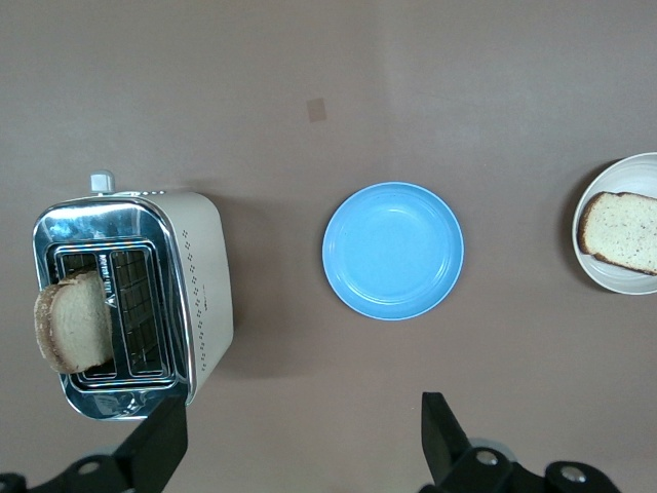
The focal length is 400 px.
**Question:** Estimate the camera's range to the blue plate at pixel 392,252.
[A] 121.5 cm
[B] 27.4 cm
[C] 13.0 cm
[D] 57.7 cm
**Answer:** [D] 57.7 cm

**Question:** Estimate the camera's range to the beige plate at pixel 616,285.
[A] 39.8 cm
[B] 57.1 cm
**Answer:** [B] 57.1 cm

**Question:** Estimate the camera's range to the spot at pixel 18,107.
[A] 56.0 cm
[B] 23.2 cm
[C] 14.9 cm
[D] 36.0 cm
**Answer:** [A] 56.0 cm

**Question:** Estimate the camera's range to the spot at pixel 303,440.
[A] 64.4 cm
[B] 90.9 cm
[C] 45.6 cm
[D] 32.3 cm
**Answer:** [A] 64.4 cm

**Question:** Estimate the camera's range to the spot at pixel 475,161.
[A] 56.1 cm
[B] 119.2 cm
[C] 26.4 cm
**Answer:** [A] 56.1 cm

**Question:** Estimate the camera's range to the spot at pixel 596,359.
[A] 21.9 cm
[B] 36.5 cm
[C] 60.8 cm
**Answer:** [C] 60.8 cm

